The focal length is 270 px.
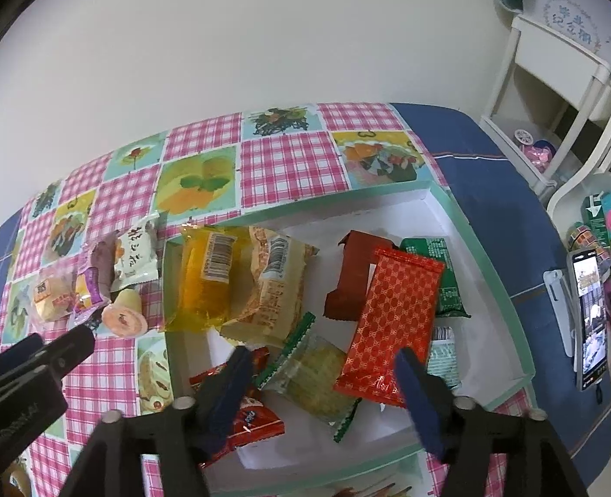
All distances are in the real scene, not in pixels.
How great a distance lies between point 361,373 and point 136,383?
208 millimetres

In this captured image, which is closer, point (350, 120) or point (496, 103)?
point (350, 120)

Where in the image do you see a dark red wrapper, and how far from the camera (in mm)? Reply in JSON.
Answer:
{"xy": [353, 272], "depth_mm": 218}

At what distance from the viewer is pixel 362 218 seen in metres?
0.278

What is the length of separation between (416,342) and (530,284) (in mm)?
199

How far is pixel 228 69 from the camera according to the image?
0.341 meters

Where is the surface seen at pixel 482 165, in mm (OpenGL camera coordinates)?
(273, 140, -341)

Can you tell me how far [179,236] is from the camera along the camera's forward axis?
24.2 centimetres

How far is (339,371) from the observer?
175 millimetres

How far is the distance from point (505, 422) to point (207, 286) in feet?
0.655

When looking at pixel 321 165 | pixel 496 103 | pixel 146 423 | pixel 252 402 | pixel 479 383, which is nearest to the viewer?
pixel 146 423

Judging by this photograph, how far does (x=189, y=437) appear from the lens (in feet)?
0.187

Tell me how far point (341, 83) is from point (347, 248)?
327 mm

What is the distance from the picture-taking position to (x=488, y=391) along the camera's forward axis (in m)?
0.173

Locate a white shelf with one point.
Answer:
(567, 73)

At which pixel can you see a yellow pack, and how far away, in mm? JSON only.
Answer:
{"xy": [205, 284], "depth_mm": 195}

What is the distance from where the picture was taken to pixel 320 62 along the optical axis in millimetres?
357

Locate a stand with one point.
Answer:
[559,307]

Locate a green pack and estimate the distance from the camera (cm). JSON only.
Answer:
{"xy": [444, 268], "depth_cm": 21.3}

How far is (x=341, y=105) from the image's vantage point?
40.6 cm

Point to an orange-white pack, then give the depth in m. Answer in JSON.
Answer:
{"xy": [272, 289], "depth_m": 0.190}

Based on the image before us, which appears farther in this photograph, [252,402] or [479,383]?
[479,383]

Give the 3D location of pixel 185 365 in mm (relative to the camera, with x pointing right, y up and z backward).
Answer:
(-106, -97, -199)
